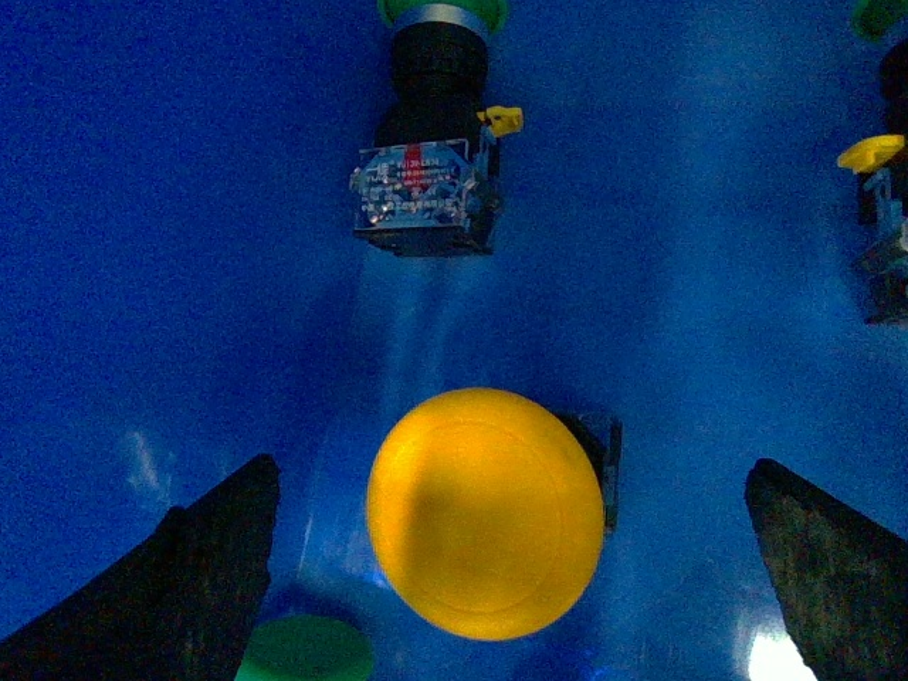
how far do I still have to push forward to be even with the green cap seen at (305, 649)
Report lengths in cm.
Estimated 1.3 cm.
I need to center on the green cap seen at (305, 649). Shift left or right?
Confirmed: left.
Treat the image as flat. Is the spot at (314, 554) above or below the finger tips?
The spot at (314, 554) appears below the finger tips in the image.
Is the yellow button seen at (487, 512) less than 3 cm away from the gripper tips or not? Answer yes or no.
yes
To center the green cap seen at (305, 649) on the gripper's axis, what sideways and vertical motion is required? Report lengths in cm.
Move the gripper 4.9 cm left and 7.6 cm down.
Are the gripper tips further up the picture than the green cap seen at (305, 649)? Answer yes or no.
Yes.
